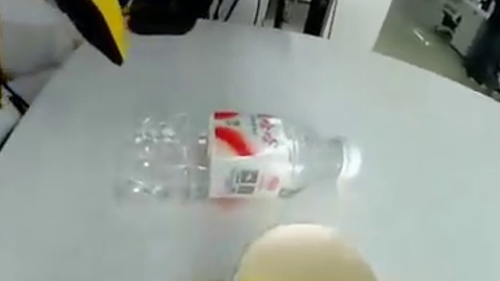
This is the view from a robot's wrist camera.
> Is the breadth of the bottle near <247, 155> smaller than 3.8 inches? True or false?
True.
